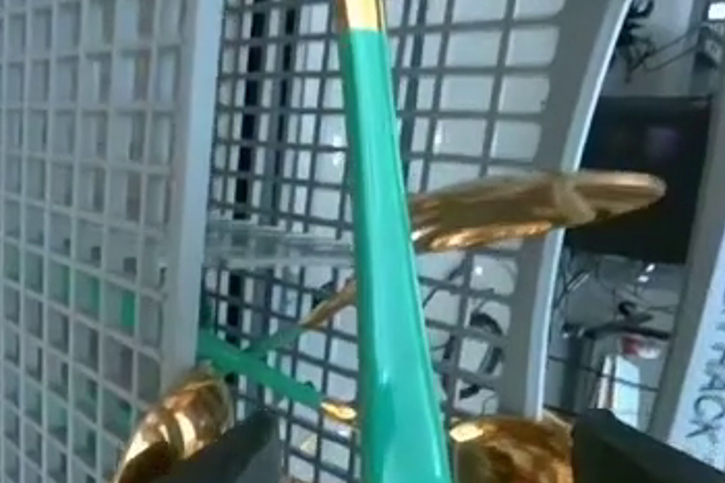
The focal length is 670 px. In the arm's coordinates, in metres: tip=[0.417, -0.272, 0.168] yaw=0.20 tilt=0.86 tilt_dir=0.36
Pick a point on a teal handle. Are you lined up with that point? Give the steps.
Teal handle: pixel (407, 465)
Spot straight below the gripper: (4, 295)
Gap right in the picture ≈ -0.012 m (measured parallel to the ground, though from here the point appears right of the landing spot)
Gap up in the picture ≈ 0.001 m
Picture right, in the arm's axes = (cos(yaw), sin(yaw)) = (cos(0.20), sin(0.20)) = (0.980, 0.199)
Picture up, in the arm's axes = (-sin(yaw), cos(yaw)) = (-0.199, 0.980)
Move = gap right × picture right + gap up × picture up = -0.012 × (0.980, 0.199) + 0.001 × (-0.199, 0.980) = (-0.012, -0.001) m
Target = tip + move = (0.417, -0.272) + (-0.012, -0.001) = (0.405, -0.273) m
Length of the move = √((-0.012)² + (-0.001)²) = 0.012 m
Lined up (within 0.02 m)? 0.012 < 0.02, so yes
